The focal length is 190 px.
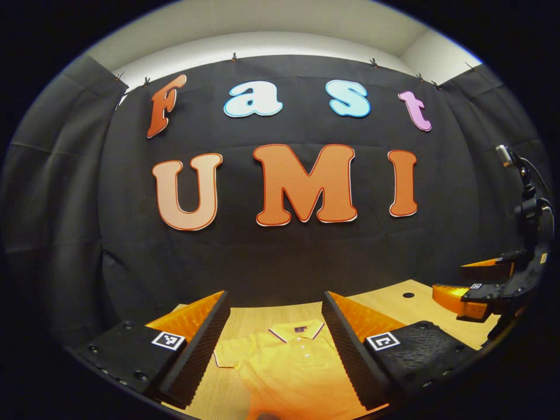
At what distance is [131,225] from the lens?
589 millimetres

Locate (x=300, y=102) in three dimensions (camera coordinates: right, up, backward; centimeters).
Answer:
(8.8, 50.5, -64.9)

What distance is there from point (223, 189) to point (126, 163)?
49.9 cm

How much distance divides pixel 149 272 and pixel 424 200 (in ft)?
4.170

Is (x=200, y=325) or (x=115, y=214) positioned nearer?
(x=200, y=325)

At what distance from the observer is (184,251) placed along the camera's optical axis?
2.174 ft

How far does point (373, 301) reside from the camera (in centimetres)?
59.8

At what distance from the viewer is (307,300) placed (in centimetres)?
69.1

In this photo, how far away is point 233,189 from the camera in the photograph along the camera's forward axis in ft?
2.166

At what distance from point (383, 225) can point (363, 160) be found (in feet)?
1.013

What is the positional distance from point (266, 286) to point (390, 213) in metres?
0.606

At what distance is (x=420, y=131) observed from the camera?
2.153 ft

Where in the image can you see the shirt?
[290, 364]

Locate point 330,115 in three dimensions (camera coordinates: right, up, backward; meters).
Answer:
(0.208, 0.439, -0.652)

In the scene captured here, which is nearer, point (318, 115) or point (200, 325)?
point (200, 325)

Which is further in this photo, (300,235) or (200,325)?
(300,235)

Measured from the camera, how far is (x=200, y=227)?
656 mm

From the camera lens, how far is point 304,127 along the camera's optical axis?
0.654 meters
